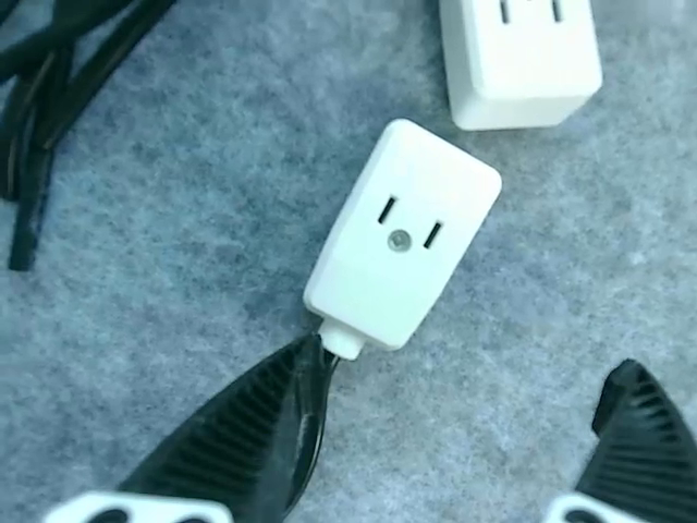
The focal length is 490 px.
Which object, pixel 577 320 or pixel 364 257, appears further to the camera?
pixel 577 320

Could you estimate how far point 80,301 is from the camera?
0.133 metres

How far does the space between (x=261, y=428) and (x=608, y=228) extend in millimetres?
113

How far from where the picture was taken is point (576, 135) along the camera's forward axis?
14.4 cm

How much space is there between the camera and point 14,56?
12.6 cm

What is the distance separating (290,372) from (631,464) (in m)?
0.067

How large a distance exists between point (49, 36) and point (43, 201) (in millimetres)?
42

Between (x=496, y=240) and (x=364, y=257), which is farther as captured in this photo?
(x=496, y=240)

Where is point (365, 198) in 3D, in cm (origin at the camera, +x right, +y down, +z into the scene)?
(0.1, -1.5, 11.8)

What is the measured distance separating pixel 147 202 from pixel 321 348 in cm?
6.2

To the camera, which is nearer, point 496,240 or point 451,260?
point 451,260

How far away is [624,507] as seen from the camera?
0.077m

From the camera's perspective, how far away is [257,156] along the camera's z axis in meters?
0.136

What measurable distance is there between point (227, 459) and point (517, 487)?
0.316ft

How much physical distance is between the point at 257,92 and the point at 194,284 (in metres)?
0.056

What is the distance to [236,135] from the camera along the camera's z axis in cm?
13.5

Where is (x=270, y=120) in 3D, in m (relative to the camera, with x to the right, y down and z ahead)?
(-0.025, -0.039, 0.136)

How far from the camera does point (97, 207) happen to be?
133mm

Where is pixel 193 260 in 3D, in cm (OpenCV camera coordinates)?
(-4.6, 0.0, 13.5)

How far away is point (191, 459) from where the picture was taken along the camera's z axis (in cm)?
8.5

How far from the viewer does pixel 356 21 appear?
13.8 centimetres
